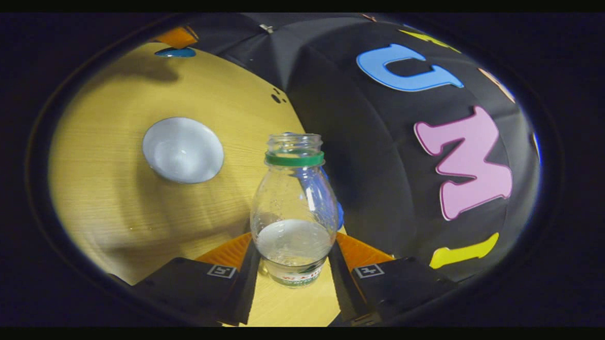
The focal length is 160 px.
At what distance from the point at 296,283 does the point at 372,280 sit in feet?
0.28

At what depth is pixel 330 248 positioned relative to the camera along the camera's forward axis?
10.2 centimetres

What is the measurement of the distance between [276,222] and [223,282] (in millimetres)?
54

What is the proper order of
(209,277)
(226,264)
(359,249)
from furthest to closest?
(359,249)
(226,264)
(209,277)

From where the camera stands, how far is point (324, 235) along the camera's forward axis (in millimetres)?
94

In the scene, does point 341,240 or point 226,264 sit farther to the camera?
point 341,240

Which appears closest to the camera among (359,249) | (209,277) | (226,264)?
(209,277)

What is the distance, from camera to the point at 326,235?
9.5 cm

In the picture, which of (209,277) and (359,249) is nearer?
(209,277)

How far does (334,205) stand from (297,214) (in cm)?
2.8

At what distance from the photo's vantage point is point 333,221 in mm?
98

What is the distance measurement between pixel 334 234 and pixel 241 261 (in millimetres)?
68

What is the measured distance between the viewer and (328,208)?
0.10 meters

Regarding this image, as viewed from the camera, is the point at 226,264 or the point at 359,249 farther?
the point at 359,249

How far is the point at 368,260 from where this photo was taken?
76 mm

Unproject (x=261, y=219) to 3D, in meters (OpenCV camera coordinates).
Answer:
(-0.026, 0.035, 0.092)

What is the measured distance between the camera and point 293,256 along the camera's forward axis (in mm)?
90

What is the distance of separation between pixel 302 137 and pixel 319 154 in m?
0.02

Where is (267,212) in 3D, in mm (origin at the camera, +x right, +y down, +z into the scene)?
(-21, 29, 90)

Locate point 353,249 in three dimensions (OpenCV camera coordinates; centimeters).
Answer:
(3.9, 6.5, 9.6)

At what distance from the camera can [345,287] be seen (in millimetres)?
58

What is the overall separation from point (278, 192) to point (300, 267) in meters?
0.07

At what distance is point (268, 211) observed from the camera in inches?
3.55
